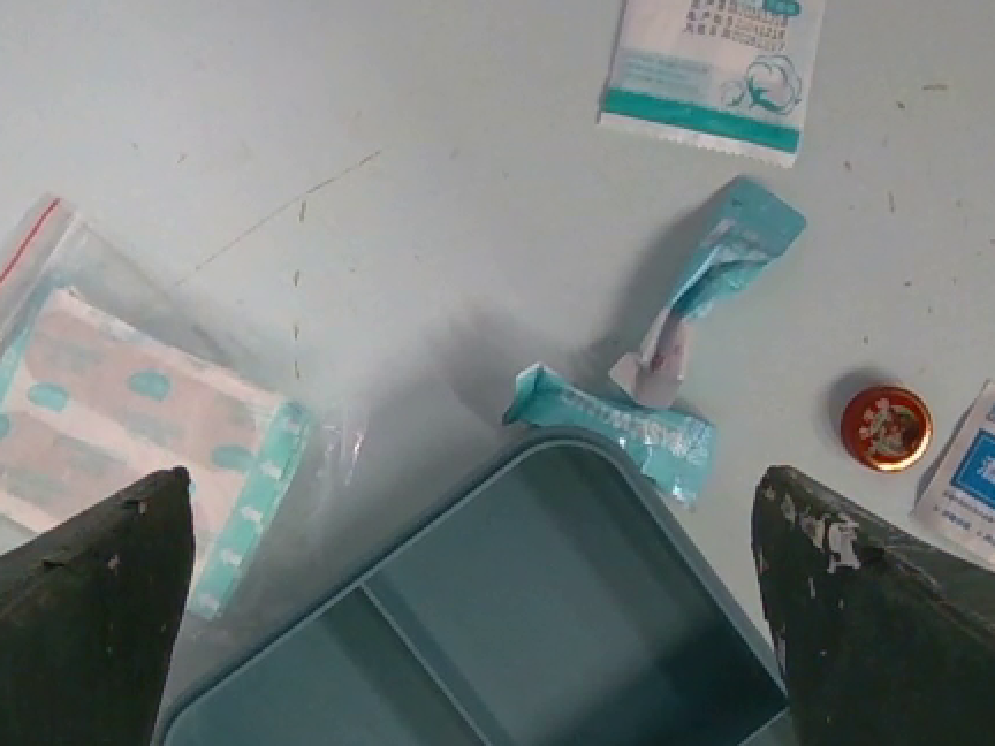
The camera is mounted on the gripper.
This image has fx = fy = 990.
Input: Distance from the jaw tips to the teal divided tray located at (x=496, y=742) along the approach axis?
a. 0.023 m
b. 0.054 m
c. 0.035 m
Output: a
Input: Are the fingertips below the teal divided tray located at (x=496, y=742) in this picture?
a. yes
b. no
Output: b
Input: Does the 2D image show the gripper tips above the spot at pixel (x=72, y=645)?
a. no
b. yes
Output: b
